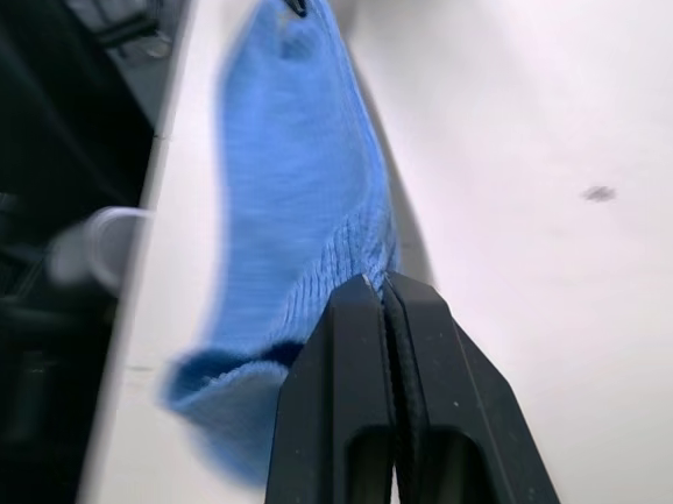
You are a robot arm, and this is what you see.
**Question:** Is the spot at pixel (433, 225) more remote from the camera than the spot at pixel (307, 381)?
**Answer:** yes

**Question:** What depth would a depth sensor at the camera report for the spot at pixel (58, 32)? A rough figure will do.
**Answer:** 75 cm

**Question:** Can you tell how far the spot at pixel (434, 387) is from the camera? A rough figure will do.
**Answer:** 6 cm

